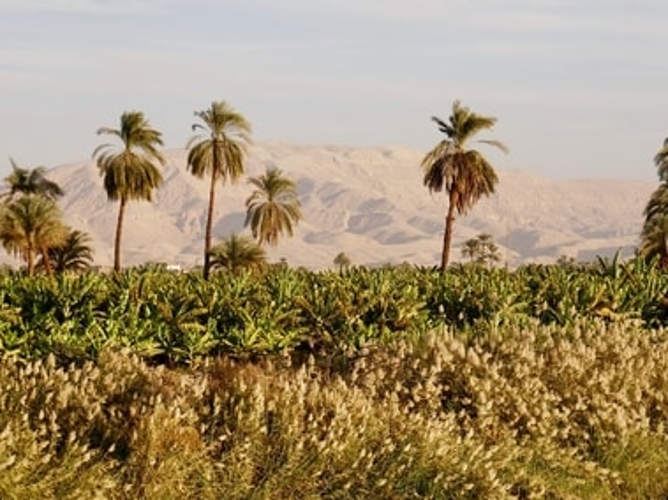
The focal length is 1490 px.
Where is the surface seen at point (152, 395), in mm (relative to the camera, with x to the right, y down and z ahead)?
(-2846, 2283, 23350)

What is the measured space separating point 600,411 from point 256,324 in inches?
419

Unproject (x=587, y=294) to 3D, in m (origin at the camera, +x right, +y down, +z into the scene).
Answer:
(6.72, 1.19, 39.11)

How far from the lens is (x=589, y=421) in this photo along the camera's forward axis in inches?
999

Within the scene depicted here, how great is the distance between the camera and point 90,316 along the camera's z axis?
34.5 m

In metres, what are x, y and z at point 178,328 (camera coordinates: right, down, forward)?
(-3.51, 1.78, 33.80)

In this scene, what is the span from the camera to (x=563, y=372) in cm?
2660

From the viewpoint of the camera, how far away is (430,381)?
83.1ft

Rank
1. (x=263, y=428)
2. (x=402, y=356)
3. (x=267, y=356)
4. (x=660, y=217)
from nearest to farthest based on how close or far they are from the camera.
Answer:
(x=263, y=428) → (x=402, y=356) → (x=267, y=356) → (x=660, y=217)

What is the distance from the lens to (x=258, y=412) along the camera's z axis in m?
22.9

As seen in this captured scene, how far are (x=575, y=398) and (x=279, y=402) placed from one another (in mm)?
5770

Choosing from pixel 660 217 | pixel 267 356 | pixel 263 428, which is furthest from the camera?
pixel 660 217

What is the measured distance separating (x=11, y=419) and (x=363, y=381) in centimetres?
680

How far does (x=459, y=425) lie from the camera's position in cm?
2521

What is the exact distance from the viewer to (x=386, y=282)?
38.8m

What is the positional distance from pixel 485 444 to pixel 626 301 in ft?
53.8

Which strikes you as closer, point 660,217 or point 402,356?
point 402,356

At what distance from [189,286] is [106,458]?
1559 centimetres

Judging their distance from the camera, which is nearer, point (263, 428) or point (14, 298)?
point (263, 428)

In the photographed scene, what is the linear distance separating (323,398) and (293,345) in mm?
10930

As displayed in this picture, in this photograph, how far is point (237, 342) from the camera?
33.6 meters

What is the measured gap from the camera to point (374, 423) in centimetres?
2352

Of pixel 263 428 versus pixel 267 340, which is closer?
pixel 263 428
